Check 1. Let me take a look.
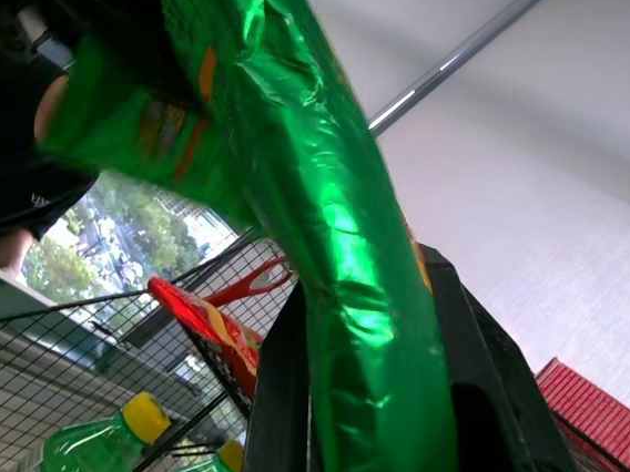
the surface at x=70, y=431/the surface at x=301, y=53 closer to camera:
The surface at x=301, y=53.
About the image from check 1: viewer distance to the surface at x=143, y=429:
27 centimeters.
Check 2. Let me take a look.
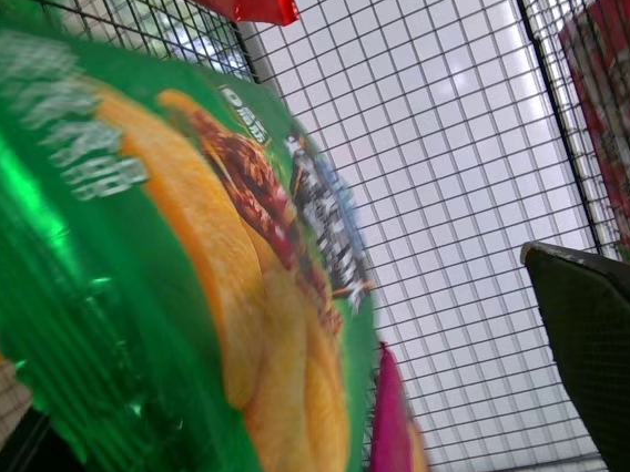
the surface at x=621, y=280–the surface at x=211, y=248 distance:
7 centimeters.
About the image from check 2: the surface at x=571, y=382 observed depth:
9 centimeters.
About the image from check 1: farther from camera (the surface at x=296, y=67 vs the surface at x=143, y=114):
The surface at x=143, y=114.
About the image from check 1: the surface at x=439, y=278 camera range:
7 centimeters.
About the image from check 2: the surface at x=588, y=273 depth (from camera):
8 centimeters.
